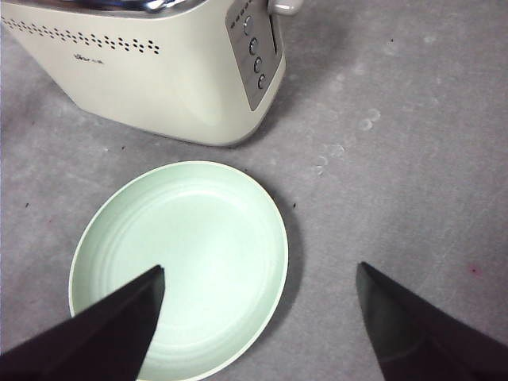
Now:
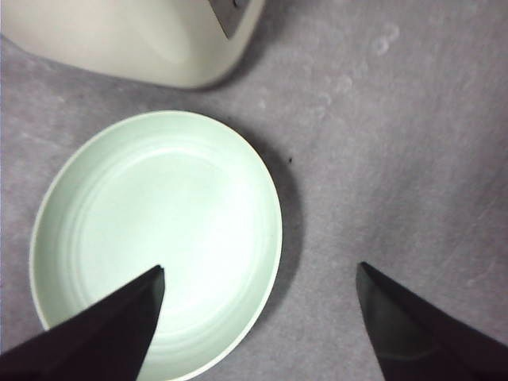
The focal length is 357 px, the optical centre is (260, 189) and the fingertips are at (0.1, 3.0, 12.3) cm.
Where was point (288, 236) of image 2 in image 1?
[291, 265]
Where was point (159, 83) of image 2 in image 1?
[192, 140]
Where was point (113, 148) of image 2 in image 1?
[150, 188]
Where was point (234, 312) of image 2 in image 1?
[243, 327]
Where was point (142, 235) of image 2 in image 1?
[166, 260]
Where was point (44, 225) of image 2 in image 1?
[84, 249]
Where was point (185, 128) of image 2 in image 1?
[211, 176]
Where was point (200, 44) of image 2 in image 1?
[232, 112]
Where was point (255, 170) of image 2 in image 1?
[267, 209]
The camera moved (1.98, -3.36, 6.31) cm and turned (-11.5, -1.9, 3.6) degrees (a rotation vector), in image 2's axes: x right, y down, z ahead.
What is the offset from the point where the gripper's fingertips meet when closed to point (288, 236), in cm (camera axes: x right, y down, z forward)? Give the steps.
Same point in image 1: (291, 265)
Lens distortion: small
Corrected for the turn = (291, 265) rotated by (11.5, 1.9, -3.6) degrees = (305, 190)
Parallax in y = 190 - 236 = -46 px
Pixels from centre = 190 - 189 = 1 px
Depth = (focal length * move down - pixels from centre * move ahead) / parallax = (357 * (-3.36) - 1 * 6.31) / (-46) = (-1199.52 - 6.31) / (-46) = -1205.83 / (-46) = 26.2 cm
Right of the camera = (x - centre x) * depth / focal length = (288 - 260) * 26.2 / 357 = 2.1 cm
Down from the camera = (y - centre y) * depth / focal length = (236 - 189) * 26.2 / 357 = 3.4 cm
From the fingertips = (right, down, depth) - fingertips = (2.1, 3.4, 26.2) - (0.1, 3.0, 12.3) = (2.0, 0.4, 13.9) cm
Between the fingers? no
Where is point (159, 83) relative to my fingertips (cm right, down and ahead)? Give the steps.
Same point in image 1: (192, 140)
Lens distortion: small
Corrected for the turn = (192, 140) rotated by (11.5, 1.9, -3.6) degrees = (196, 69)
Parallax in x = 196 - 159 = 37 px
Pixels from centre = 196 - 260 = -64 px
Depth = (focal length * move right - pixels from centre * move ahead) / parallax = (357 * 1.98 - (-64) * 6.31) / 37 = (706.86 - (-403.84)) / 37 = 1110.7 / 37 = 30.0 cm
Right of the camera = (x - centre x) * depth / focal length = (159 - 260) * 30.0 / 357 = -8.5 cm
Down from the camera = (y - centre y) * depth / focal length = (83 - 189) * 30.0 / 357 = -8.9 cm
From the fingertips = (right, down, depth) - fingertips = (-8.5, -8.9, 30.0) - (0.1, 3.0, 12.3) = (-8.6, -11.9, 17.7) cm
Between the fingers? no
